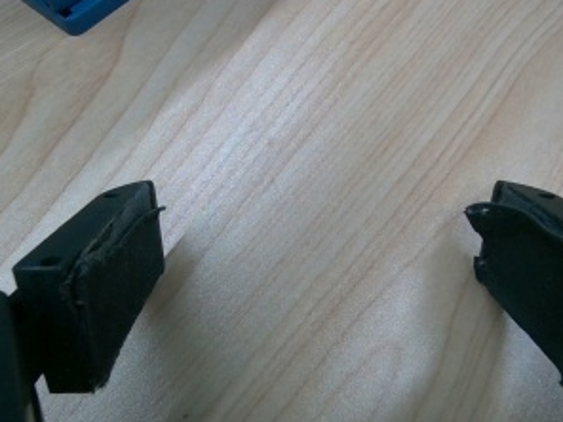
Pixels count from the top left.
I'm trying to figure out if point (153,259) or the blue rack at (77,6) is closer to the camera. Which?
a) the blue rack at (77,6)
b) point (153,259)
b
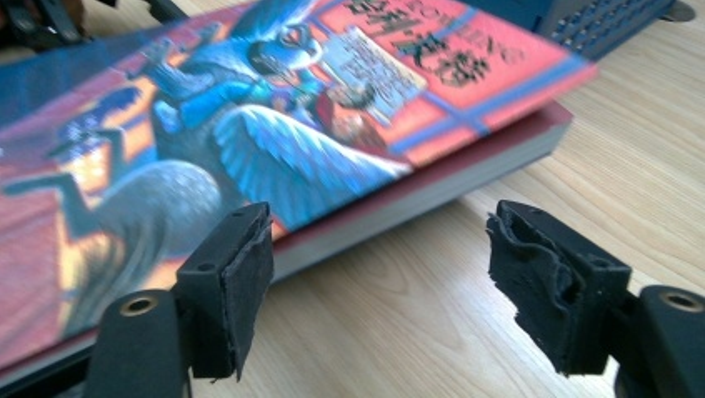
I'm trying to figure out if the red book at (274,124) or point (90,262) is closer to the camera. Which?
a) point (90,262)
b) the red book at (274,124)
a
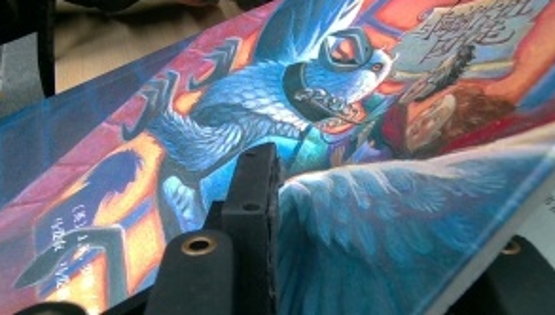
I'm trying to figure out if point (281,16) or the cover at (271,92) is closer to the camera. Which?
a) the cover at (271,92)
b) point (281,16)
a
